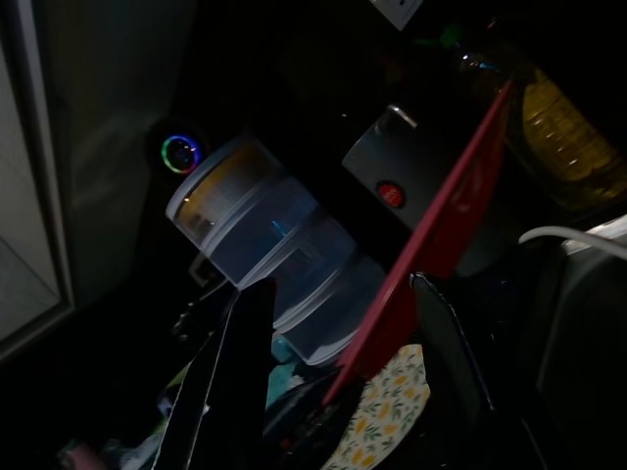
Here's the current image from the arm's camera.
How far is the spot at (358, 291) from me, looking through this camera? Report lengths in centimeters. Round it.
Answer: 67 cm
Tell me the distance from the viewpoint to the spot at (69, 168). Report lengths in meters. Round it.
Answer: 0.72 m
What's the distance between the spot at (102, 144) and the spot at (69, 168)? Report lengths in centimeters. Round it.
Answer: 7 cm
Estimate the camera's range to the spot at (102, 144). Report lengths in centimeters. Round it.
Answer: 74 cm
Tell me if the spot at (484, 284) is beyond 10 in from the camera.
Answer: yes
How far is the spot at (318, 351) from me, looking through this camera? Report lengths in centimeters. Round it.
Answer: 67 cm
